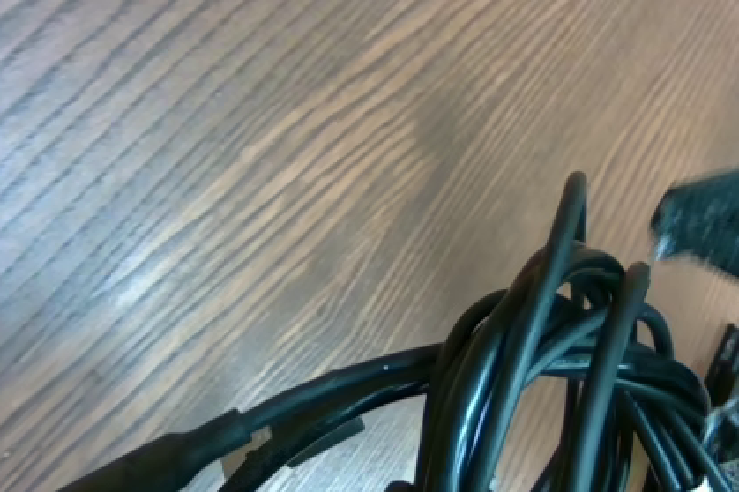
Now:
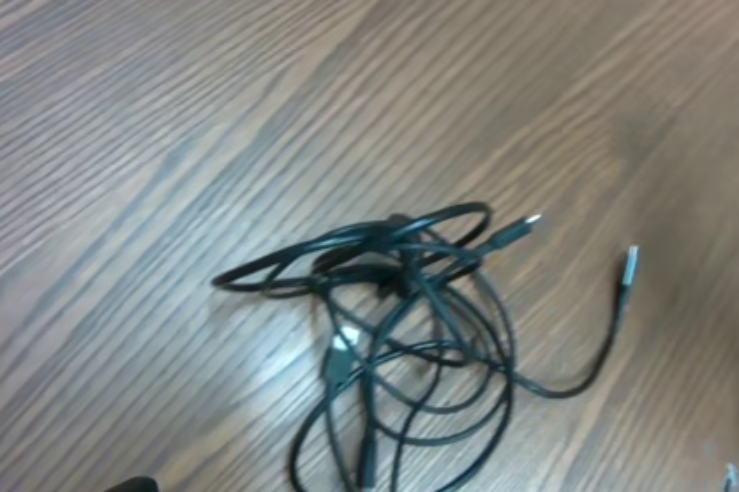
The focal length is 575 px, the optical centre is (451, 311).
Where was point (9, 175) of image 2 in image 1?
out of view
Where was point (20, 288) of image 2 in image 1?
out of view
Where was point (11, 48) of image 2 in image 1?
out of view
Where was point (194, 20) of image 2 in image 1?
out of view
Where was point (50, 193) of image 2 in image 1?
out of view
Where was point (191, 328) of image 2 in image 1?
out of view
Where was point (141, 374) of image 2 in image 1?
out of view
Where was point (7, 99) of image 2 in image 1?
out of view
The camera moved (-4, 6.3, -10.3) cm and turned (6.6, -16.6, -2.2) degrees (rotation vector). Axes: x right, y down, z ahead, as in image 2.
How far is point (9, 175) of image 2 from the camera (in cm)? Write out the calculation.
In image 1: out of view, so can't triangulate
Estimated depth ≈ 28.2 cm
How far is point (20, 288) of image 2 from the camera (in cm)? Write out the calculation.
In image 1: out of view, so can't triangulate
Estimated depth ≈ 27.7 cm
